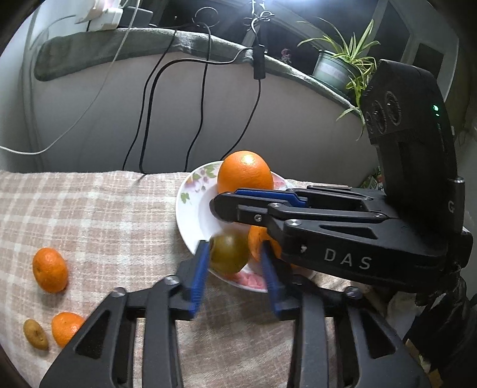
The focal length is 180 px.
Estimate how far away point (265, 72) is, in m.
0.288
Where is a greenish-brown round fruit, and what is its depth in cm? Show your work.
Position in the image: (229, 247)
Edge pixels: (229, 274), (230, 231)
Size in pixels = sqrt((230 - 229)^2 + (274 - 231)^2) = 43 px
Physical size ≈ 2.8 cm
Depth = focal length * physical size / size in pixels = 180 * 2.8 / 43 = 11.7 cm
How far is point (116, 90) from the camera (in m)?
0.229
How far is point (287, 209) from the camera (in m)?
0.091
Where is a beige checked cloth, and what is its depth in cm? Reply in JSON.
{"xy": [111, 224], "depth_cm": 15.8}
